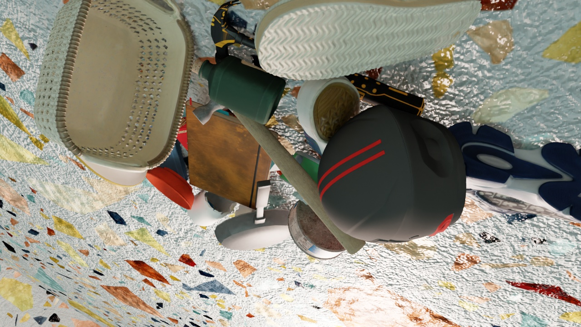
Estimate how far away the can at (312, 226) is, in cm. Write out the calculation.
Endpoints: (291, 207), (334, 257)
Actual span ~ 12.4 cm
Apparent span = sqrt((334 - 291)**2 + (257 - 207)**2) = 66 px
Focal length ~ 420 px
Distance from the camera = focal length * actual span / apparent span = 420 * 12.4 / 66 = 78.9 cm
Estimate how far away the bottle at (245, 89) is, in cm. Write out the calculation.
Endpoints: (194, 113), (285, 81)
Actual span ~ 14.0 cm
Apparent span = sqrt((285 - 194)**2 + (113 - 81)**2) = 96 px
Distance from the camera = focal length * actual span / apparent span = 420 * 14.0 / 96 = 61.2 cm
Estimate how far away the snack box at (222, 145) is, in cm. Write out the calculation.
Endpoints: (187, 159), (270, 159)
Actual span ~ 15.6 cm
Apparent span = 270 - 187 = 83 px
Distance from the camera = focal length * actual span / apparent span = 420 * 15.6 / 83 = 78.9 cm
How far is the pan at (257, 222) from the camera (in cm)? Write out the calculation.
Endpoints: (215, 229), (289, 229)
Actual span ~ 14.4 cm
Apparent span = 289 - 215 = 74 px
Distance from the camera = focal length * actual span / apparent span = 420 * 14.4 / 74 = 81.7 cm
